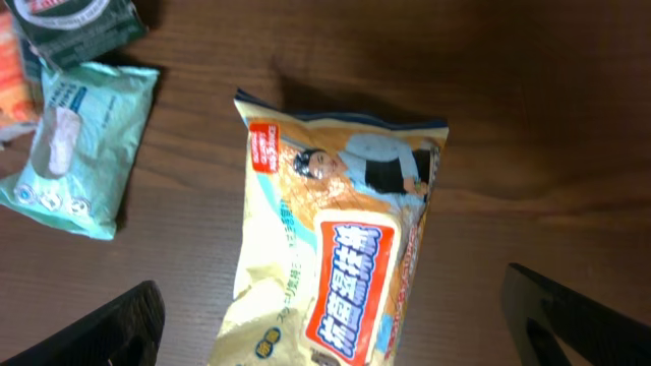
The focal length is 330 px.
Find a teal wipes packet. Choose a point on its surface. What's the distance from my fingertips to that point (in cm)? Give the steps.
Where the fingertips would meet: at (321, 302), depth ≈ 9.5 cm
Teal wipes packet: at (66, 189), depth ≈ 20.6 cm
Forward = object depth - fingertip depth = 20.6 - 9.5 = 11.1 cm
Right of the fingertips ≈ -16.1 cm
Down from the fingertips ≈ -3.0 cm
Total distance = sqrt(forward^2 + right^2 + down^2) = sqrt(11.1^2 + (-16.1)^2 + (-3.0)^2) = 19.8 cm
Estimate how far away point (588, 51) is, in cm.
21.8
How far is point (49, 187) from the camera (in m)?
0.20
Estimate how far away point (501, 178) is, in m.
0.22
